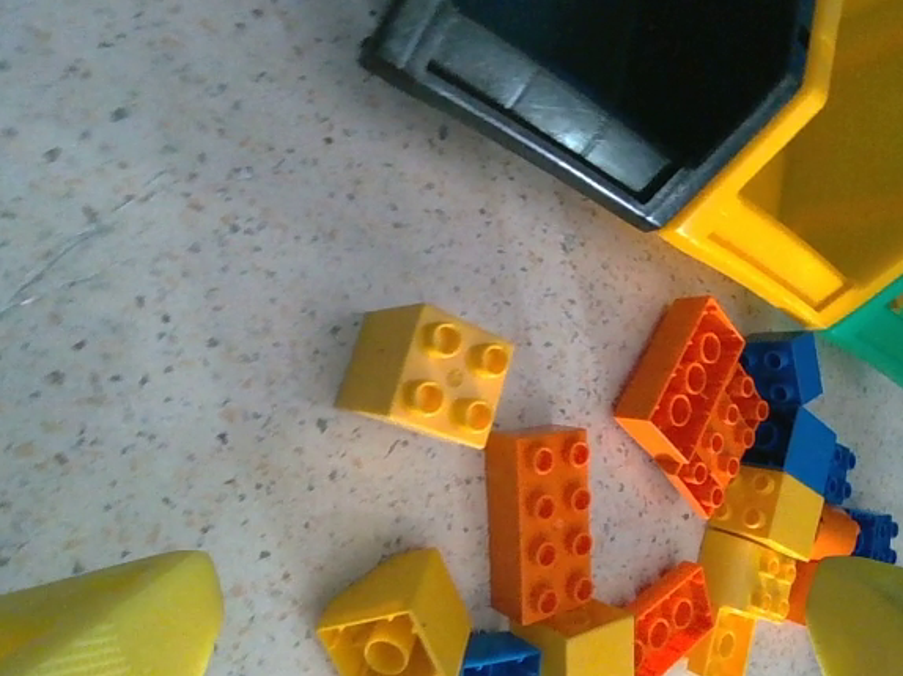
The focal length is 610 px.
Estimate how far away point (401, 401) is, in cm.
15.7
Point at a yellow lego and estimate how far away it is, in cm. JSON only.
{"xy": [428, 373], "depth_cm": 16.1}
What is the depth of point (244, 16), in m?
0.171
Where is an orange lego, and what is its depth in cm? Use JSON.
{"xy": [537, 467], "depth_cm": 20.2}
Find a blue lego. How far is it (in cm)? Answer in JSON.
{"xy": [781, 360], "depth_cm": 27.7}
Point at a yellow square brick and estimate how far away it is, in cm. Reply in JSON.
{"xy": [586, 643], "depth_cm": 20.2}
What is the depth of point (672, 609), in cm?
25.7
